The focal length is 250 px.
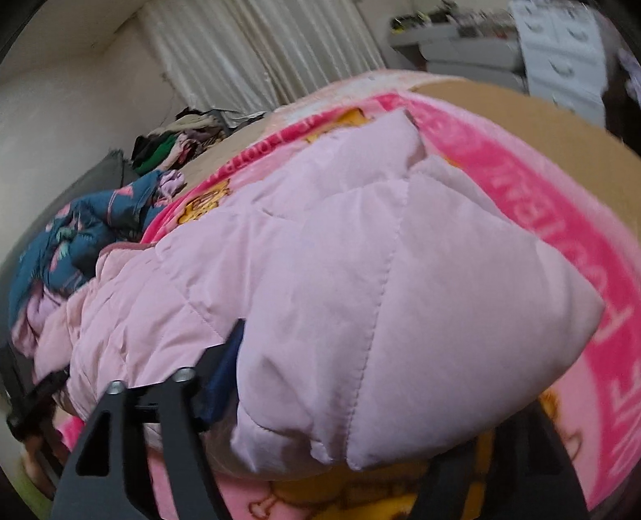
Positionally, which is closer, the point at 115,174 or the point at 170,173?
the point at 170,173

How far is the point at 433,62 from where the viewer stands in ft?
4.700

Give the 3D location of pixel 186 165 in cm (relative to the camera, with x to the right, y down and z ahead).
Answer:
(-104.1, -73.4, 167.2)

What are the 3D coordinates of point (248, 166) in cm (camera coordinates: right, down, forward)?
(-20.5, -26.6, 66.2)

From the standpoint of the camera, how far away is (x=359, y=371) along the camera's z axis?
60 millimetres

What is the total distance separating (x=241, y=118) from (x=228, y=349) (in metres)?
2.873

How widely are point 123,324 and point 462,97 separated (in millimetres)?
713

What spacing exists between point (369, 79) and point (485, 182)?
1168 mm

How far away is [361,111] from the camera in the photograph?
21.56 inches

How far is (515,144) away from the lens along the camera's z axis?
0.799 feet

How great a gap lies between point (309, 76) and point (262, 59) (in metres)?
0.535

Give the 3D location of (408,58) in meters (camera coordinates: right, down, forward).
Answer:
(0.972, -2.246, 2.012)

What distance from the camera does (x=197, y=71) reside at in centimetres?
192.5

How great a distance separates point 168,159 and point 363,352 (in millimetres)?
2342

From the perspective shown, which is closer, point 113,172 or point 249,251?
point 249,251

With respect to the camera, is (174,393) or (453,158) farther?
(453,158)

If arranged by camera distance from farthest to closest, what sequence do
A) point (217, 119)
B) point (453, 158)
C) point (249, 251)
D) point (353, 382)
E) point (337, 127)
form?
point (217, 119), point (337, 127), point (453, 158), point (249, 251), point (353, 382)

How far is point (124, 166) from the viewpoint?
1.658m

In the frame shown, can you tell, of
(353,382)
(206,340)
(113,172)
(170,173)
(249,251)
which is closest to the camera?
(353,382)

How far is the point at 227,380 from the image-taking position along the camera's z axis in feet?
0.249

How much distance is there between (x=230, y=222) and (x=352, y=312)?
13.3 cm

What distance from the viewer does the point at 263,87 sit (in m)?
2.151

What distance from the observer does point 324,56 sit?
201.7 centimetres
